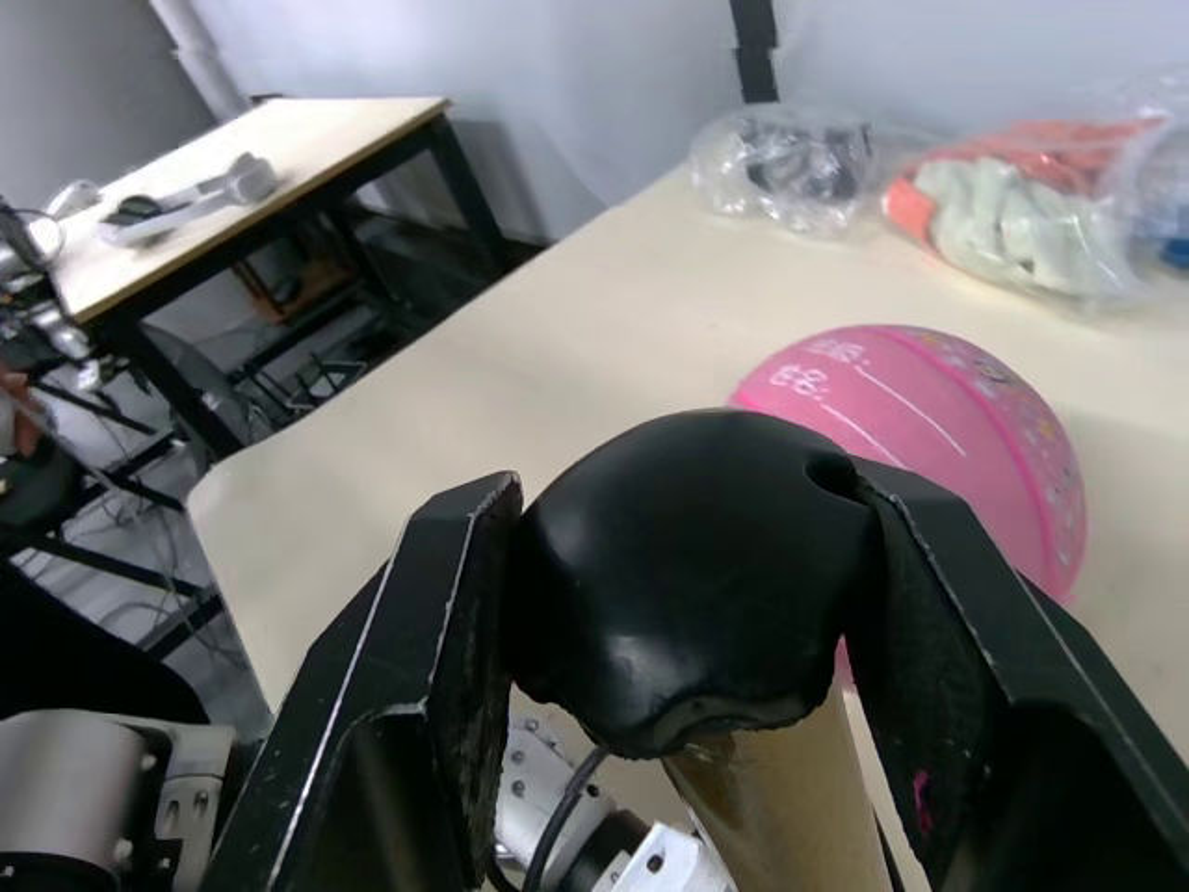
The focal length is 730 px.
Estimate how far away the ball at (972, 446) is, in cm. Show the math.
Actual span ≈ 14.3 cm
Edges: (797, 342), (1086, 514)
Span in pixels = √((1086 - 797)² + (514 - 342)²) = 336 px
Depth = focal length · actual span / span in pixels = 730 · 14.3 / 336 = 31.1 cm
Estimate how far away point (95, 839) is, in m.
0.256
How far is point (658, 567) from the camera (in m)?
0.075
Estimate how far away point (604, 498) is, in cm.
8.3
